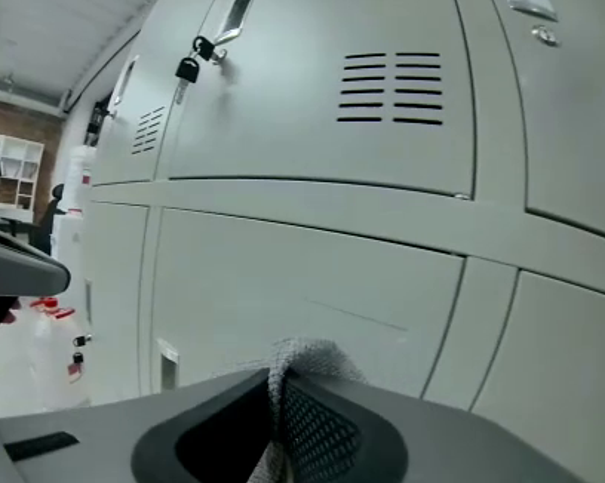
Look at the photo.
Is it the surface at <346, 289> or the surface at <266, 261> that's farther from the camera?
the surface at <266, 261>
